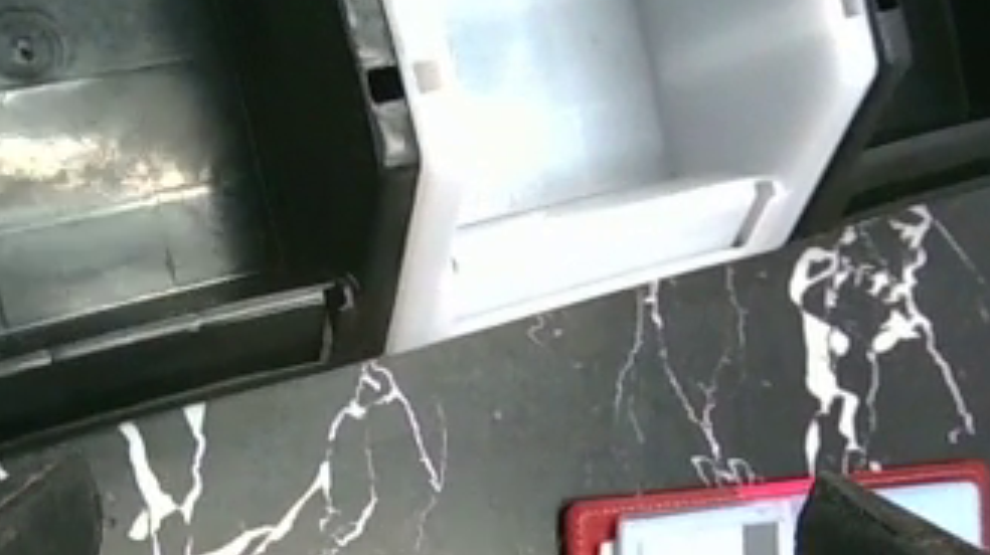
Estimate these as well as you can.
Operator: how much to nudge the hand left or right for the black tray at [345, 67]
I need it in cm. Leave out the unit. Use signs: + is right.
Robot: -2.1
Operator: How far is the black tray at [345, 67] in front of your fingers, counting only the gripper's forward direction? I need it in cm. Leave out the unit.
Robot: 11.1
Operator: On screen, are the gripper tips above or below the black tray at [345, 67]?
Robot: below
